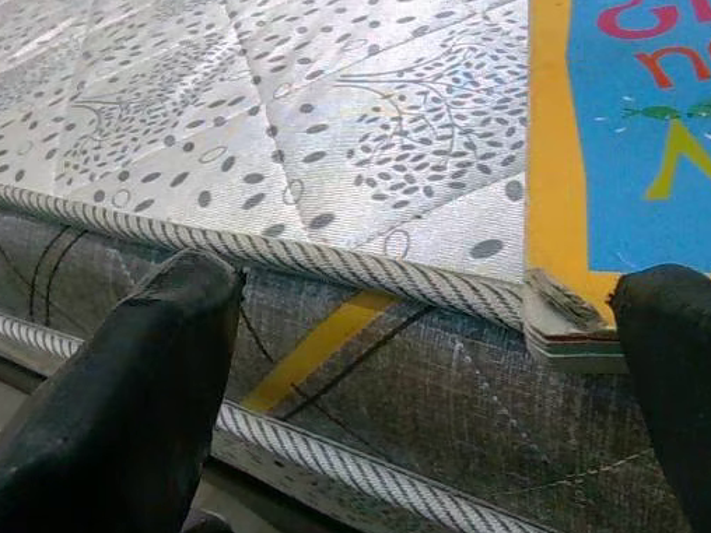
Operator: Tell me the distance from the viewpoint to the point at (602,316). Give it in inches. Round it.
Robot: Approx. 4in.
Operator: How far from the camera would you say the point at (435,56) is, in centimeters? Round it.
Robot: Approx. 20cm.
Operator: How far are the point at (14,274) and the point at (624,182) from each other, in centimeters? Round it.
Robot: Approx. 24cm.
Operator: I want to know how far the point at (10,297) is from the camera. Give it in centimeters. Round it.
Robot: Approx. 26cm.
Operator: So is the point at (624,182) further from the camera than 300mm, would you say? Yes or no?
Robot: No.
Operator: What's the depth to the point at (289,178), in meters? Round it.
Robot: Approx. 0.18m.
